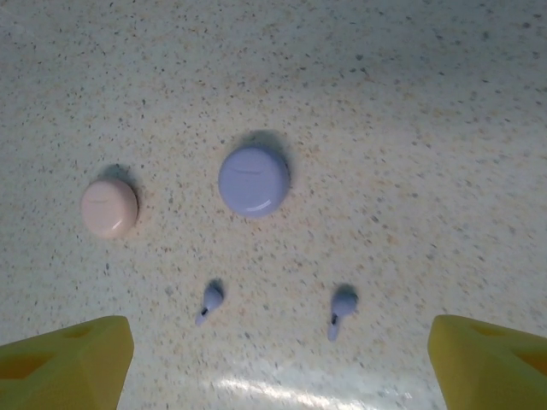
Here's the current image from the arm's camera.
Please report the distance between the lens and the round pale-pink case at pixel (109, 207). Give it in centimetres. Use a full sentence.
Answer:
Measured from the camera, the round pale-pink case at pixel (109, 207) is 25.8 centimetres away.
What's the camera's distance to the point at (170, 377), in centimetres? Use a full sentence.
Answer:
From the viewpoint of this photo, the point at (170, 377) is 26.6 centimetres away.
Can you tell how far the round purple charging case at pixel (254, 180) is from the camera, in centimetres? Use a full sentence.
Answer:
In this image, the depth of the round purple charging case at pixel (254, 180) is roughly 21.9 centimetres.
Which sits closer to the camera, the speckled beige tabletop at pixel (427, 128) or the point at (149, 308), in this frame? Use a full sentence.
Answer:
Comparing the speckled beige tabletop at pixel (427, 128) and the point at (149, 308), the smaller distance from the camera belongs to the speckled beige tabletop at pixel (427, 128).
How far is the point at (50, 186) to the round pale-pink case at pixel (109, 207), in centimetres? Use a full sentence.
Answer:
The straight-line distance between the point at (50, 186) and the round pale-pink case at pixel (109, 207) is 9.3 centimetres.
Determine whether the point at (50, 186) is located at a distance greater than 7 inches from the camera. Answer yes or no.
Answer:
Yes.
